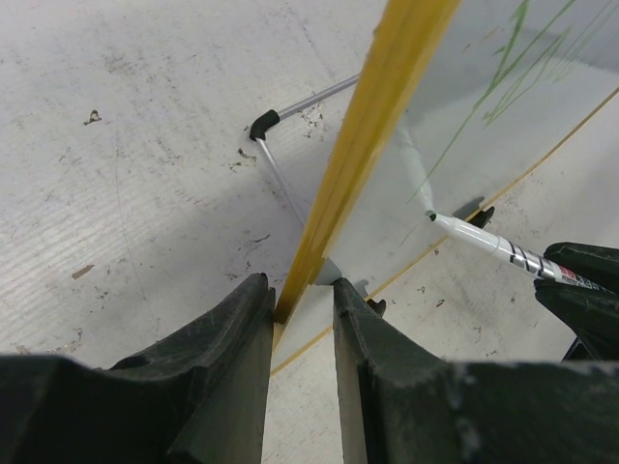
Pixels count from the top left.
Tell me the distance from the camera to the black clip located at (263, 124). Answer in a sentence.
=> In this image, the depth of the black clip located at (263, 124) is roughly 300mm.
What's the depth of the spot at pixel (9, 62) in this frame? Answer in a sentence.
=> In this image, the depth of the spot at pixel (9, 62) is roughly 235mm.
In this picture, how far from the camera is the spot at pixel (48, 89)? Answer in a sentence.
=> The distance between the lens and the spot at pixel (48, 89) is 243mm.
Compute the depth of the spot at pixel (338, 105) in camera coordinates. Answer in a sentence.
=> The depth of the spot at pixel (338, 105) is 335mm.
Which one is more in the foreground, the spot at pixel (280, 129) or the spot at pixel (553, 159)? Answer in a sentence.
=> Of the two, the spot at pixel (280, 129) and the spot at pixel (553, 159), the one nearest the camera is the spot at pixel (280, 129).
